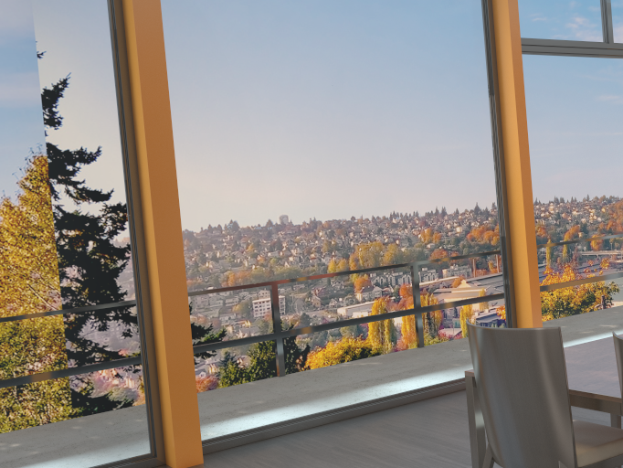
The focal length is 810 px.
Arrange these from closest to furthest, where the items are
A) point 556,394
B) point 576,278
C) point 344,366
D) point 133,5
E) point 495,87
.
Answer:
point 556,394 → point 133,5 → point 344,366 → point 495,87 → point 576,278

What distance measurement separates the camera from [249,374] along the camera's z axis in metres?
5.30

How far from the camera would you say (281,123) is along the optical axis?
5.48 meters

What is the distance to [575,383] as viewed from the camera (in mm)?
3151

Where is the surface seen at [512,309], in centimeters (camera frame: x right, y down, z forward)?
(161, 61, 657)

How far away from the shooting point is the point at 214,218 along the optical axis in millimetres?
5192

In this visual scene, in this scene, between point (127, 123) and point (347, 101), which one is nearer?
point (127, 123)

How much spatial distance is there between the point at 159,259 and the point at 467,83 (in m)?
2.98

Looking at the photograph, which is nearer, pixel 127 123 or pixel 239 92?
pixel 127 123

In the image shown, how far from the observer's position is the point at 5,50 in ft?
14.8

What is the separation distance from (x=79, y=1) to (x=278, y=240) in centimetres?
194

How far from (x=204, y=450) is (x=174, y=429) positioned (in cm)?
37

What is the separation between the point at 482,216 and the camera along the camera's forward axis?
6463 millimetres

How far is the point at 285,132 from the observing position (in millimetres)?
5498

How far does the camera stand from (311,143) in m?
5.61

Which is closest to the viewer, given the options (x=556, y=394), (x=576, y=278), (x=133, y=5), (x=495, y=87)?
(x=556, y=394)

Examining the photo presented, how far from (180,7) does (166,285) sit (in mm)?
1758

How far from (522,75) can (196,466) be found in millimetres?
3903

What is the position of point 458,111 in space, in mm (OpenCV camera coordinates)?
(1139, -955, 6348)

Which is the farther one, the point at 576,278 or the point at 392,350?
the point at 576,278

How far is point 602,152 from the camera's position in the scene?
726cm

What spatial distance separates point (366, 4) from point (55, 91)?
240 centimetres

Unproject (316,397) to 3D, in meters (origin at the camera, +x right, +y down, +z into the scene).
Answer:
(0.03, 1.13, 5.58)
